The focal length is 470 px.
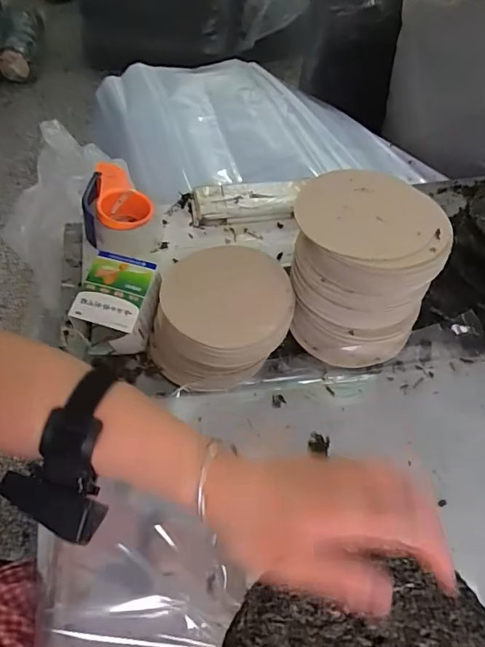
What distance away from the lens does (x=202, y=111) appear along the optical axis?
1.077 m

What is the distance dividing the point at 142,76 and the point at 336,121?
494 millimetres

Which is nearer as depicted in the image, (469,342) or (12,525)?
(469,342)

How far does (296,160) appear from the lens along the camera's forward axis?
96.2cm

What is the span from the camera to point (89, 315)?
1.810ft

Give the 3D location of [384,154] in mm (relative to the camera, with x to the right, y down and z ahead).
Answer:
(293, -348, 962)

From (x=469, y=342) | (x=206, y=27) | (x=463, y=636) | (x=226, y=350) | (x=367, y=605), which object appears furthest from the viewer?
(x=206, y=27)

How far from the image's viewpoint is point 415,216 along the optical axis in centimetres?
51.7

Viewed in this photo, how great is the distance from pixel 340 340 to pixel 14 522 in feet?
3.164

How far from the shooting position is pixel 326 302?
532 millimetres

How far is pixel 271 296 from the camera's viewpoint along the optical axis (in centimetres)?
55.0

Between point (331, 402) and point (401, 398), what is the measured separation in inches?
3.38

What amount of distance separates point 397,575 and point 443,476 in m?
0.186

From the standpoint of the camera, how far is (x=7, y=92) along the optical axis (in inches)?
79.18

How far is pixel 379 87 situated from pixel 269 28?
43.89 inches

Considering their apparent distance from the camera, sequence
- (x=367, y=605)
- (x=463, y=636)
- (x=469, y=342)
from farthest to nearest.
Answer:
(x=469, y=342), (x=463, y=636), (x=367, y=605)

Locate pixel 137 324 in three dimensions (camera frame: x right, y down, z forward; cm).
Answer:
(-12.6, 0.1, 56.5)

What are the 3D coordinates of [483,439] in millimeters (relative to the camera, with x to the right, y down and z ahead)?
(274, 132, 534)

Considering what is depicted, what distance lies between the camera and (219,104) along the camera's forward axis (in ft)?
3.574

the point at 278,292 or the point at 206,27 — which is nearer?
the point at 278,292

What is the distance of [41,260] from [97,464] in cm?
72.0

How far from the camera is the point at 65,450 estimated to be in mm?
317

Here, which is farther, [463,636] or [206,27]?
[206,27]
